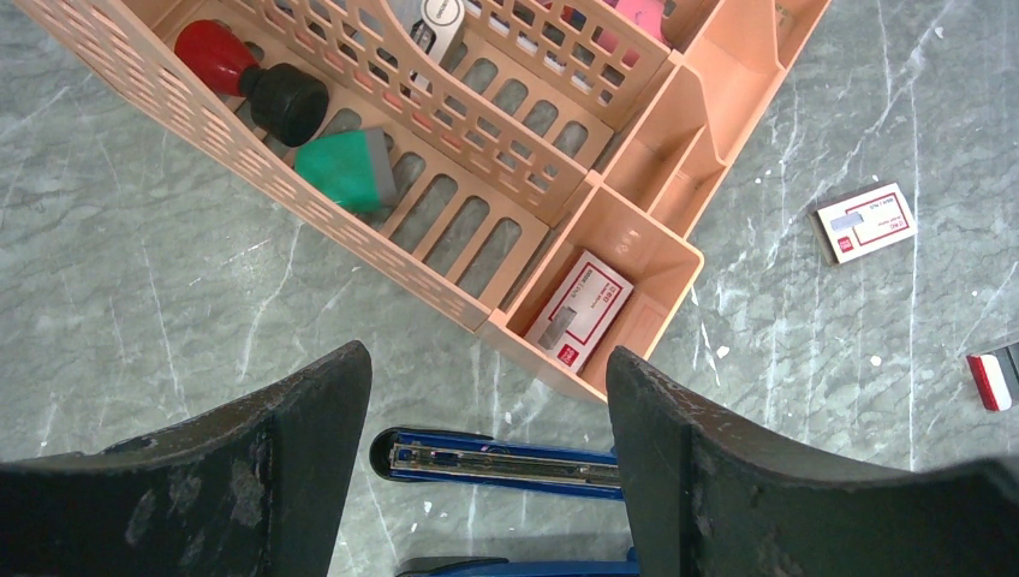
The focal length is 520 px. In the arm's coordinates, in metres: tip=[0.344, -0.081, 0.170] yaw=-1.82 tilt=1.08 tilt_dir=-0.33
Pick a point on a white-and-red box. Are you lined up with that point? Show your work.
White-and-red box: at (582, 308)
Going straight down, the gripper lands at: (456, 371)
Error right in the picture ≈ 0.071 m
Error up in the picture ≈ 0.038 m
Picture right, in the arm's axes = (cos(yaw), sin(yaw)) = (cos(-1.82), sin(-1.82)) = (-0.247, -0.969)
Picture up, in the arm's axes = (-sin(yaw), cos(yaw)) = (0.969, -0.247)
Move = error right · picture right + error up · picture up = 0.071 · (-0.247, -0.969) + 0.038 · (0.969, -0.247) = (0.019, -0.078) m
Target = tip + move = (0.344, -0.081) + (0.019, -0.078) = (0.363, -0.159) m
Distance to move = √(0.019² + (-0.078)²) = 0.080 m
Lined up (within 0.02 m)? 0.080 ≥ 0.02, so no
